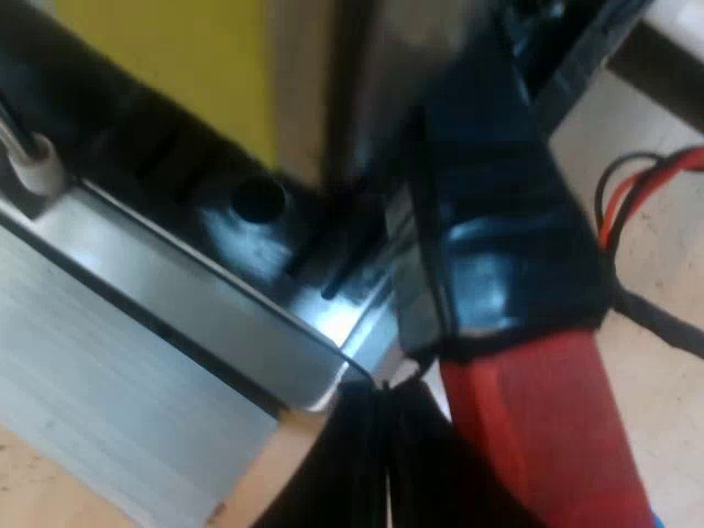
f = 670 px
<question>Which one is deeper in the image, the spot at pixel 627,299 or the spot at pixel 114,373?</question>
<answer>The spot at pixel 627,299, it's more distant.</answer>
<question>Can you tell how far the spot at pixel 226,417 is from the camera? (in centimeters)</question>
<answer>Looks like 22.1 centimeters.</answer>
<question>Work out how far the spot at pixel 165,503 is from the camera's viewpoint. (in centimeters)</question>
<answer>That's 21.3 centimeters.</answer>
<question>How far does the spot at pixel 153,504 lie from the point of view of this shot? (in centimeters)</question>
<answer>The depth is 21.2 centimeters.</answer>
